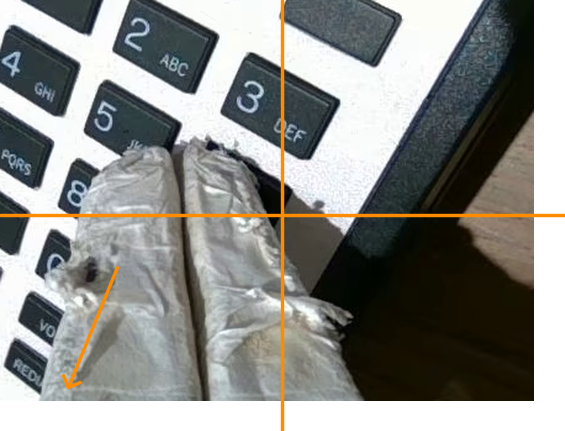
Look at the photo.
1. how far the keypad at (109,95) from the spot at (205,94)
1.7 centimeters
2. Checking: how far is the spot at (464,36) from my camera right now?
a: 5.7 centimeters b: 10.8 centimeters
b: 10.8 centimeters
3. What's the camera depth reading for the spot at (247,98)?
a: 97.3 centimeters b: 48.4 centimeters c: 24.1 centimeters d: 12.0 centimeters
d: 12.0 centimeters
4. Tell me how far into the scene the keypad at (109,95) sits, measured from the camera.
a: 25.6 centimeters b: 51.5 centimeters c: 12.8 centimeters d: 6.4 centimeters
c: 12.8 centimeters
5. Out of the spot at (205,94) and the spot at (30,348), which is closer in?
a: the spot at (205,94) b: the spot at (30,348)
a: the spot at (205,94)
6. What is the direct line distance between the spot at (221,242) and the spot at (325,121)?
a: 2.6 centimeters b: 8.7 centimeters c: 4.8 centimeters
a: 2.6 centimeters
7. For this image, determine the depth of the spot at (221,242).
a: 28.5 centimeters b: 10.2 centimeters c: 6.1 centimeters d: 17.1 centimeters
b: 10.2 centimeters
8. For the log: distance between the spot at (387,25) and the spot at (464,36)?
1.0 centimeters
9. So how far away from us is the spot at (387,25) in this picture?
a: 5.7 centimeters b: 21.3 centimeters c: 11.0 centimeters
c: 11.0 centimeters
